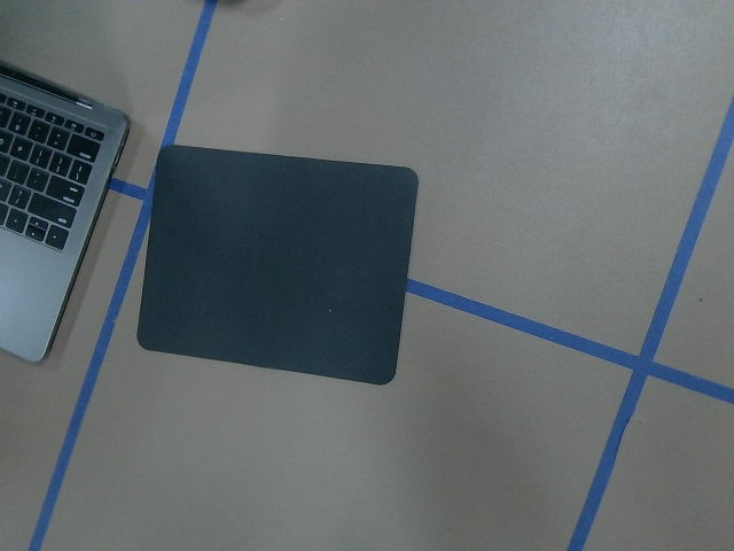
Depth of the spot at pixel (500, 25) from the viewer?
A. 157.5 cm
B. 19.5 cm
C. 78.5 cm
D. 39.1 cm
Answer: D
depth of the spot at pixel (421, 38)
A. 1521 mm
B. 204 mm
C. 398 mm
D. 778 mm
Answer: C
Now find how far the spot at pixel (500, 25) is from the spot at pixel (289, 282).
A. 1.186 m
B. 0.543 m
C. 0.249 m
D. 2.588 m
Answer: C
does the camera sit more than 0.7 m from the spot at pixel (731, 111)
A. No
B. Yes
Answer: A
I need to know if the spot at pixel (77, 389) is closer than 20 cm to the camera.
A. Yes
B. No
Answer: B
